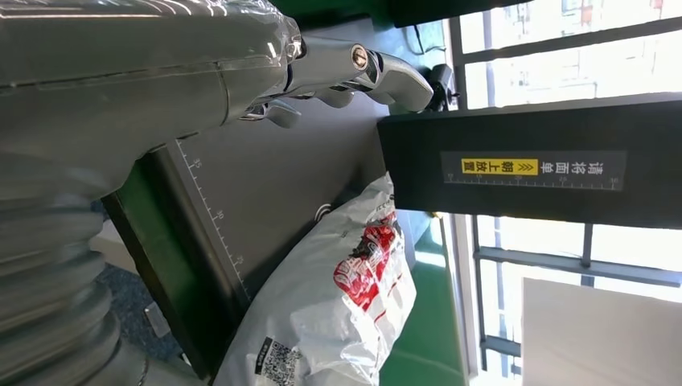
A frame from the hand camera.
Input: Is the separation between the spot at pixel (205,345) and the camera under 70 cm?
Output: yes
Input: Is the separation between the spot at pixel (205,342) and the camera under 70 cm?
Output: yes
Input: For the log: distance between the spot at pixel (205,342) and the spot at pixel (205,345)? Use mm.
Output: approx. 3 mm
